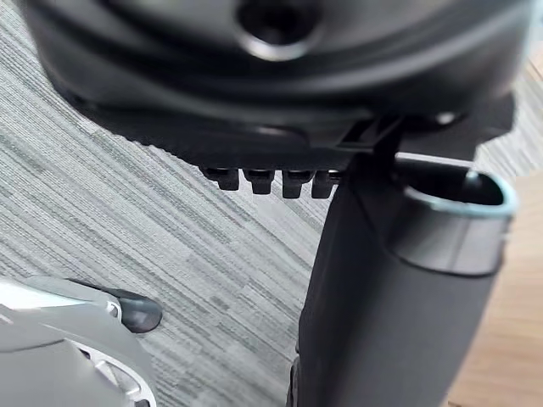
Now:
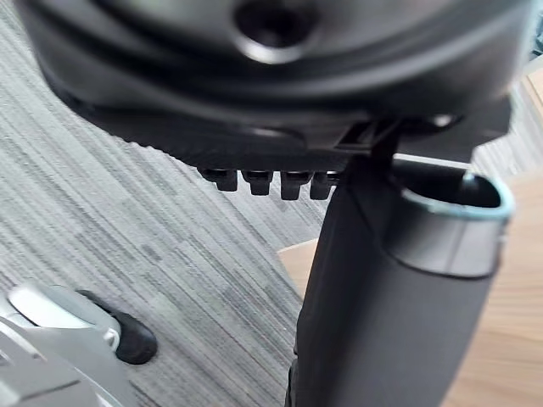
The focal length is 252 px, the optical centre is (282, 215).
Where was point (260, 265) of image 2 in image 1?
hidden
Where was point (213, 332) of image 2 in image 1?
[285, 369]
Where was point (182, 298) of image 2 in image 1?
[254, 342]
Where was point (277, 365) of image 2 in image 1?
hidden
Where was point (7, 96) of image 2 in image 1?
[68, 181]
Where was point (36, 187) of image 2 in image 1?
[110, 262]
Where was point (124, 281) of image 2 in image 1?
[201, 336]
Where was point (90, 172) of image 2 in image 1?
[154, 237]
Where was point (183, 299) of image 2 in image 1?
[254, 342]
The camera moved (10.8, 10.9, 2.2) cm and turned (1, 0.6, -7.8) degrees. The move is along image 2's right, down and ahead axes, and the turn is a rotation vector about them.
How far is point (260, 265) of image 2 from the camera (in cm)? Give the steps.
In image 1: hidden, so can't triangulate
Depth by eye ~ 66.2 cm
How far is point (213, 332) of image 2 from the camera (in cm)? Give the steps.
In image 1: (285, 369)
Lens distortion: small
Corrected for the turn = (285, 369) rotated by (-1, -0.6, 7.8) degrees = (261, 374)
Disparity in x = 261 - 213 = 48 px
Pixels from centre = 261 - 282 = -21 px
Depth = (focal length * move right - pixels from centre * move ahead) / disparity = (252 * 10.8 - (-21) * 2.2) / 48 = (2721.6 - (-46.2)) / 48 = 2767.8 / 48 = 57.7 cm
